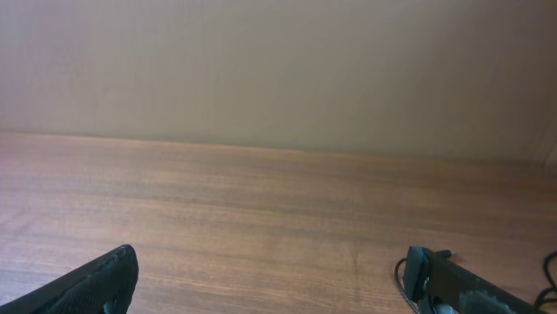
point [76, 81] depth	63.4 centimetres.
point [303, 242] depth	37.1 centimetres.
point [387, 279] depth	31.9 centimetres.
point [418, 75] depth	56.0 centimetres.
